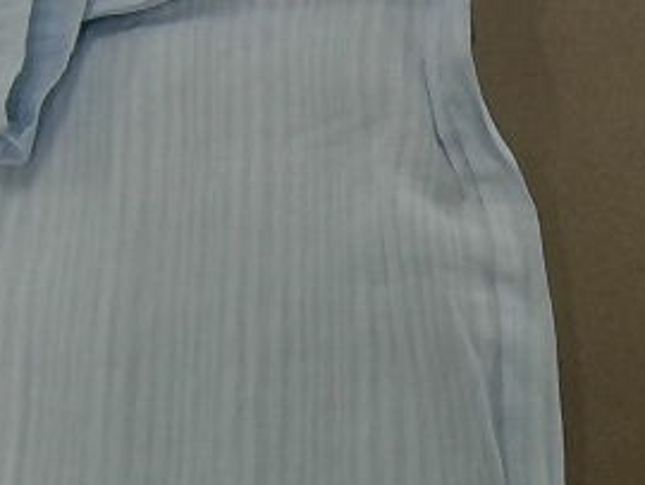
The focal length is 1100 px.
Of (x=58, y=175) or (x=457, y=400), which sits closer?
(x=457, y=400)

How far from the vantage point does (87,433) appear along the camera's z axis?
0.898 feet

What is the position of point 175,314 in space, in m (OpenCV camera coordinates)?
(-0.037, 0.018, 0.283)

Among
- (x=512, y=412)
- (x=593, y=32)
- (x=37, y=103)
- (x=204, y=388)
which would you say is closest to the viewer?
(x=512, y=412)

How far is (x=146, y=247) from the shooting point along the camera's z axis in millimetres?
293

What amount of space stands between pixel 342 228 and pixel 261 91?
49 mm

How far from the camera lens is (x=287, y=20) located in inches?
12.45

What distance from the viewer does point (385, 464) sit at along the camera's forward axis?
9.95 inches

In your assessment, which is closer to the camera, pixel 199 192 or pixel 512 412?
pixel 512 412

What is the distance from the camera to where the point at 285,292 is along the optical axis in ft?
0.91

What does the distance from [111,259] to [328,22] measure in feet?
0.29

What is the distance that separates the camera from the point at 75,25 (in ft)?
1.07

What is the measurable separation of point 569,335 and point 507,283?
0.02 m

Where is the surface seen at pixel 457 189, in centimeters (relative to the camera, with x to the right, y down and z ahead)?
(3.4, -1.3, 27.8)

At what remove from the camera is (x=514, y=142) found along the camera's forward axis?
28.3 cm

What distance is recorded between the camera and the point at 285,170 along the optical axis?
0.963 ft

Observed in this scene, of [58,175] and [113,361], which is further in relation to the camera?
[58,175]

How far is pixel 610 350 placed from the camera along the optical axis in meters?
0.25

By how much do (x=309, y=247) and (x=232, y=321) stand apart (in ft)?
0.09

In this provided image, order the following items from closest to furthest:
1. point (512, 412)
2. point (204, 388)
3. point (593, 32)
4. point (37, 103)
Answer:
point (512, 412) < point (204, 388) < point (593, 32) < point (37, 103)

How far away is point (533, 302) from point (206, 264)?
0.08 metres

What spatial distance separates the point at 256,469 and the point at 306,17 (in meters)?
0.13

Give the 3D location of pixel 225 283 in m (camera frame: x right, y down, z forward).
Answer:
(-0.024, 0.010, 0.283)
